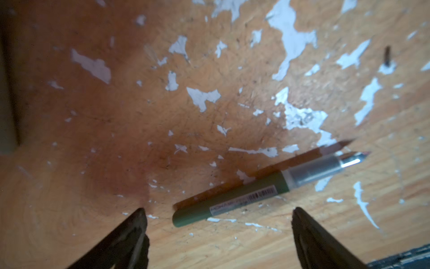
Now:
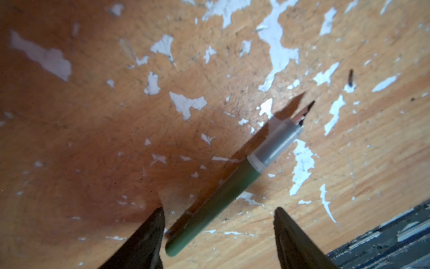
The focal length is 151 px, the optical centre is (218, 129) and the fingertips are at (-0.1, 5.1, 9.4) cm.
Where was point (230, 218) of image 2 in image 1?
[250, 209]
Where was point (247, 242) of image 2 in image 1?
[269, 236]
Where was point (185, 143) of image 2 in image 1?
[202, 134]
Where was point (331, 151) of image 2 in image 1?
[365, 143]
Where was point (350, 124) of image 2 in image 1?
[391, 111]
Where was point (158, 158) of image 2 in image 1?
[180, 147]
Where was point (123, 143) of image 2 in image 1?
[152, 134]
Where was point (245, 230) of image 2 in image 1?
[266, 224]
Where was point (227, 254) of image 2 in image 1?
[249, 245]
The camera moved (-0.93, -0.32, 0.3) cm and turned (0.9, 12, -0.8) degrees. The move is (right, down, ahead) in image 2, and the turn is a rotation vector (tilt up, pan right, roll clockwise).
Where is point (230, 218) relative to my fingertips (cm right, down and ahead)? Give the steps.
In image 1: (250, 209)
Lens distortion: small
With the camera's turn undone = (250, 209) rotated by (-0.9, -12, 0.8) degrees = (217, 211)
Disparity in x = 217 - 230 = -13 px
Pixels from centre = 217 - 218 = -1 px
Depth = (focal length * move right - pixels from centre * move ahead) / disparity = (151 * (-0.93) - (-1) * 0.3) / (-13) = (-140.43 - (-0.3)) / (-13) = -140.13 / (-13) = 10.8 cm
Right of the camera: about 0.9 cm
Down from the camera: about 6.0 cm
From the fingertips = (right, down, depth) - fingertips = (0.9, 6.0, 10.8) - (-0.1, 5.1, 9.4) = (1.0, 0.9, 1.4) cm
Is that point where the fingertips would close? maybe
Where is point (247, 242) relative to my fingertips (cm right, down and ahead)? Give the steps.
In image 1: (269, 236)
Lens distortion: small
With the camera's turn undone = (269, 236) rotated by (-0.9, -12, 0.8) degrees = (235, 235)
Disparity in x = 235 - 247 = -12 px
Pixels from centre = 235 - 218 = 17 px
Depth = (focal length * move right - pixels from centre * move ahead) / disparity = (151 * (-0.93) - 17 * 0.3) / (-12) = (-140.43 - 5.1) / (-12) = -145.53 / (-12) = 12.1 cm
Right of the camera: about 2.3 cm
Down from the camera: about 8.5 cm
From the fingertips = (right, down, depth) - fingertips = (2.3, 8.5, 12.1) - (-0.1, 5.1, 9.4) = (2.4, 3.4, 2.7) cm
Is that point where the fingertips would close? no
